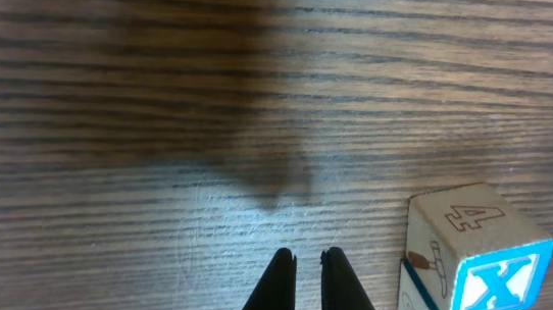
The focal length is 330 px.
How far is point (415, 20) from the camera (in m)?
0.088
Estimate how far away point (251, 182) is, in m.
0.101
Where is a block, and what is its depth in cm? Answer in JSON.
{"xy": [479, 250], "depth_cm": 9.2}
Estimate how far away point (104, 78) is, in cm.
8.1
